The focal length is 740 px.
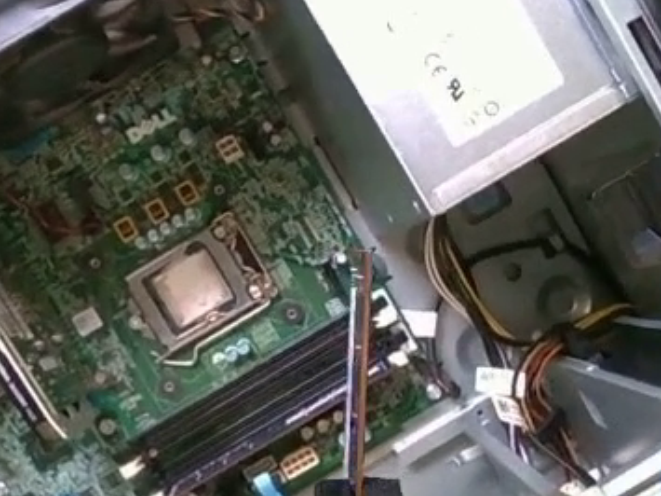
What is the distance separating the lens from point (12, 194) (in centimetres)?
38.0

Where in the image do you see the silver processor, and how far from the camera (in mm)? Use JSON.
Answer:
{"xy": [183, 289], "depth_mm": 378}

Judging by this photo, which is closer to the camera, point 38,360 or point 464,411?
point 38,360

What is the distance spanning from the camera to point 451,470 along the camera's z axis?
1.329 feet

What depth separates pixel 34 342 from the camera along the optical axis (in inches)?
12.94

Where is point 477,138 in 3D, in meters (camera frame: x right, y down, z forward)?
(0.048, -0.036, 0.249)

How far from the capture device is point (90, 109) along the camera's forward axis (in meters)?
0.383

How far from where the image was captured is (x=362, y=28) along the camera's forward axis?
0.814 ft

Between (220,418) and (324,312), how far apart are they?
0.078 m

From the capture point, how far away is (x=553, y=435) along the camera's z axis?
1.255 feet

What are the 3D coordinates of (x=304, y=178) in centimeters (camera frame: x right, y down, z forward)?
(-1.4, -3.6, 38.9)

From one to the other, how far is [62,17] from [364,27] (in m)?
0.100

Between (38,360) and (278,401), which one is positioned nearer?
(38,360)

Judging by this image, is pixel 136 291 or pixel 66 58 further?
pixel 136 291

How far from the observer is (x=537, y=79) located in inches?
9.88

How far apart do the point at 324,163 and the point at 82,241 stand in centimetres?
13.4

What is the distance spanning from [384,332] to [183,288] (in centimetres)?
10.6

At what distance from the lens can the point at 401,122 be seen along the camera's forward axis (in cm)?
24.8
